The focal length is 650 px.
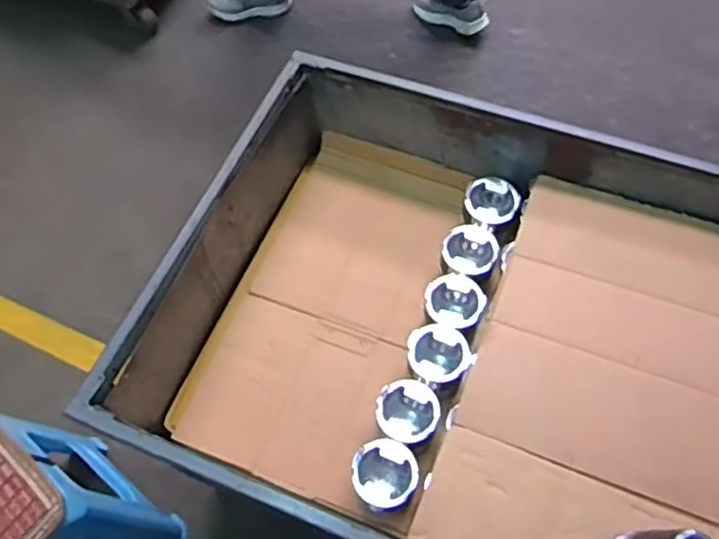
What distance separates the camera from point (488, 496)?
937 millimetres

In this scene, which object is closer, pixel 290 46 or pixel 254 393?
pixel 254 393

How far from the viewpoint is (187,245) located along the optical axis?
103.6 centimetres

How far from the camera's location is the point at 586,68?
2050 millimetres

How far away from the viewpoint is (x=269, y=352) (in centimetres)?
117.8

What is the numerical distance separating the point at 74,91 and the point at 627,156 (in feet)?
4.87

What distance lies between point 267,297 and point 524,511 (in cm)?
58.9

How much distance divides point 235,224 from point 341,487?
49.2cm

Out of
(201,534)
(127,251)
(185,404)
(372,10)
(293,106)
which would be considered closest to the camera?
(185,404)

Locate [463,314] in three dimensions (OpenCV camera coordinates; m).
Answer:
(0.179, 0.078, 1.123)

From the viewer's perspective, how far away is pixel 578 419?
3.158 ft

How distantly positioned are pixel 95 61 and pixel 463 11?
4.790 feet

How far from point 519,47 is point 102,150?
1.42 metres

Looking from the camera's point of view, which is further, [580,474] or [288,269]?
[288,269]

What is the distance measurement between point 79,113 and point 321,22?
2.888 feet

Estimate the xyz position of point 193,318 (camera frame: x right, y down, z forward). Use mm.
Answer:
(-290, 86, 1144)

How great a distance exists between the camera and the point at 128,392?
99.0 centimetres

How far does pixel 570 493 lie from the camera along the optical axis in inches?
36.50

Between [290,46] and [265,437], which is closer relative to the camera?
[265,437]

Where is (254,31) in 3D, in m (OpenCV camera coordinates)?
(-0.366, -0.829, 2.273)

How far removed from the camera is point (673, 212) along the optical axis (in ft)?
3.75

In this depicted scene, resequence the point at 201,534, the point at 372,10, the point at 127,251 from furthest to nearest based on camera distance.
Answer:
the point at 372,10, the point at 127,251, the point at 201,534

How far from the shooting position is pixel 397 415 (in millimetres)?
1075
